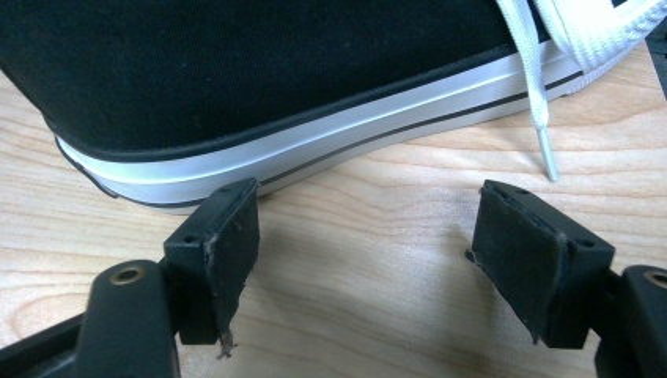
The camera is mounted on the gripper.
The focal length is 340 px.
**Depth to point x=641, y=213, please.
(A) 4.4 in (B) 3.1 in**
A

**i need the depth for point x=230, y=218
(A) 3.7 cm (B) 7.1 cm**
B

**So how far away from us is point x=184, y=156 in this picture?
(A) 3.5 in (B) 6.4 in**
A

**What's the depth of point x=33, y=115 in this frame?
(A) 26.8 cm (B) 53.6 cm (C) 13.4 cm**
C

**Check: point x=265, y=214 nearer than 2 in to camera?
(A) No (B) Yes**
A

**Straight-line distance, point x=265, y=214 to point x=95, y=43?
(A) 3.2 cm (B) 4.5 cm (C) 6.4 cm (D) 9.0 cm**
C

